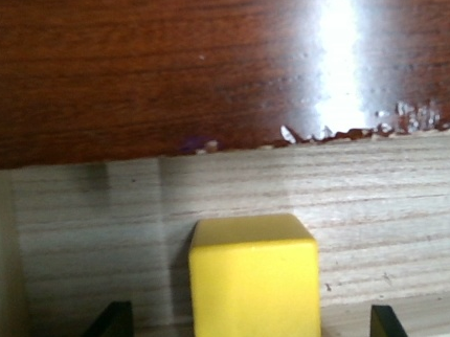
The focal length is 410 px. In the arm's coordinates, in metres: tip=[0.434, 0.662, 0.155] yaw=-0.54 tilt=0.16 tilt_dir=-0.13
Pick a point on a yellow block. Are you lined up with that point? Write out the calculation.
Yellow block: pixel (254, 292)
Spot straight below the gripper: (255, 314)
Error right in the picture: about -0.001 m
Error up in the picture: about 0.013 m
Picture right, in the arm's axes = (cos(yaw), sin(yaw)) = (cos(-0.54), sin(-0.54)) = (0.858, -0.514)
Picture up, in the arm's axes = (-sin(yaw), cos(yaw)) = (0.514, 0.858)
Move = error right * picture right + error up * picture up = -0.001 * (0.858, -0.514) + 0.013 * (0.514, 0.858) = (0.006, 0.012) m
Goal = tip + move = (0.434, 0.662) + (0.006, 0.012) = (0.440, 0.674) m
Length of the move = sqrt(0.006^2 + 0.012^2) = 0.013 m
Lined up (within 0.02 m)? 0.013 < 0.02, so yes
